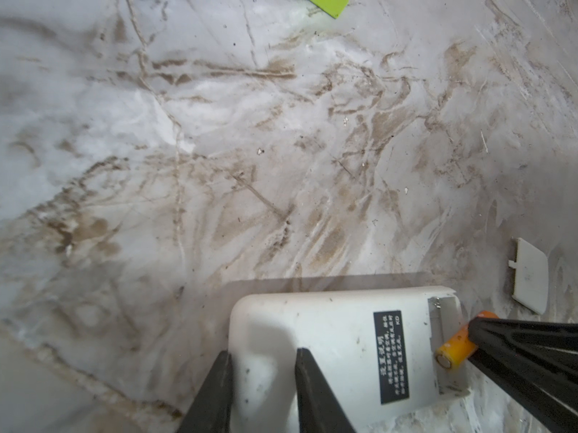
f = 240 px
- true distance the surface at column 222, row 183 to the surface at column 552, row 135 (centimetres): 35.2
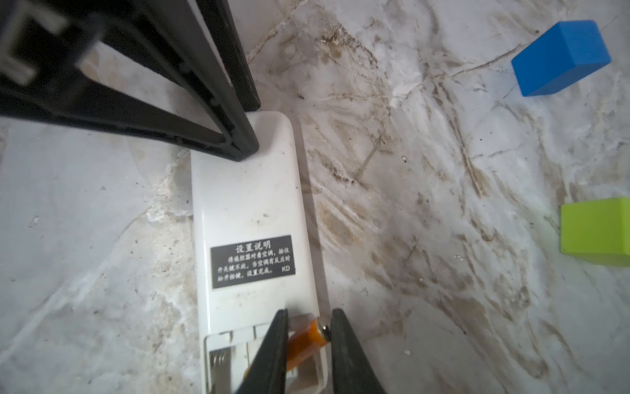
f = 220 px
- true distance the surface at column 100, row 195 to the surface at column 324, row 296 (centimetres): 12.9
